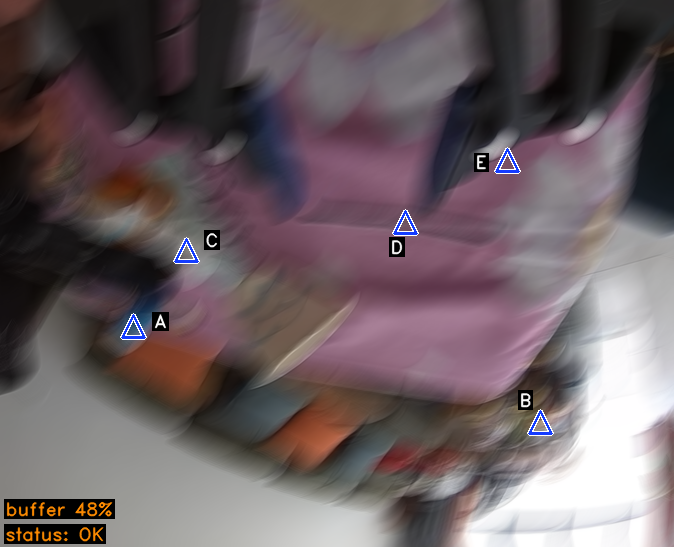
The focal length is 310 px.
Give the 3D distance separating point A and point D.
Roughly 470mm
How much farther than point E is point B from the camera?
Roughly 691mm
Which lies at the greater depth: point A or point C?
Point A
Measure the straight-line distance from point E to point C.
Roughly 259mm
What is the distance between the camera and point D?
Roughly 186mm
